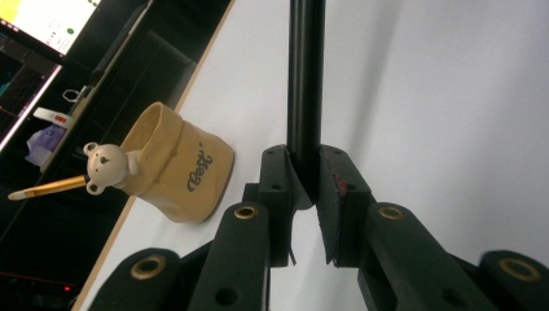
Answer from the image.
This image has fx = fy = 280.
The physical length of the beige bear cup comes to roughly 4.0 inches.
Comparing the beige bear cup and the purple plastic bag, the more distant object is the purple plastic bag.
